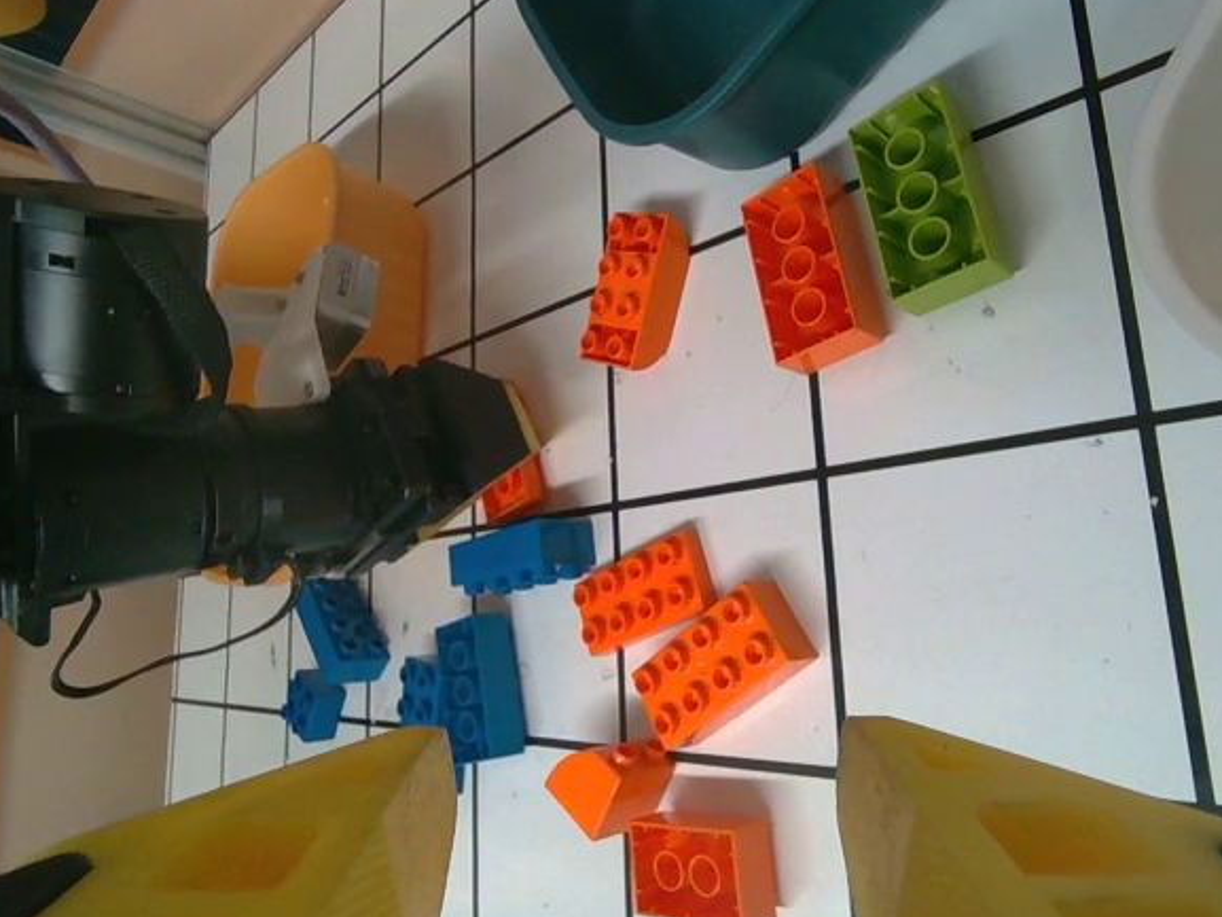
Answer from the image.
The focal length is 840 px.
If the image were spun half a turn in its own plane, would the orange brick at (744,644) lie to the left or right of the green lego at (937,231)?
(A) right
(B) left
(A)

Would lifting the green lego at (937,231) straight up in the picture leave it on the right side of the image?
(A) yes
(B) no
(A)

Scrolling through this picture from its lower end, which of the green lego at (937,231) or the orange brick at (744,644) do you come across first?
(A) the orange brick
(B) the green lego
(A)

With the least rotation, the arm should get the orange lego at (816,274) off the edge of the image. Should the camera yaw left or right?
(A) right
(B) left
(B)

